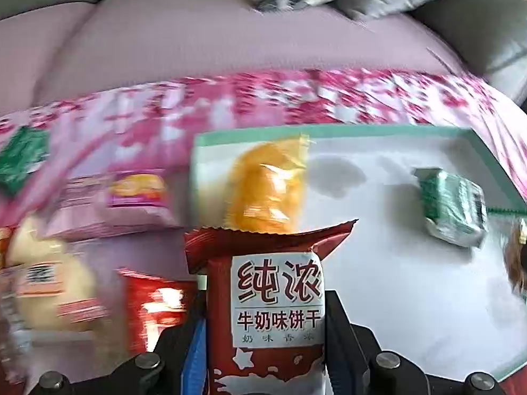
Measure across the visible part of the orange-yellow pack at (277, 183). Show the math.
True size ≈ 5.1 cm
Endpoints: (228, 178), (305, 187)
Size in pixels = √((305 - 228)² + (187 - 178)²) = 78 px
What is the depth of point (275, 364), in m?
0.10
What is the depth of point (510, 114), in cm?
38.3
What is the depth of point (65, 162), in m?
0.27
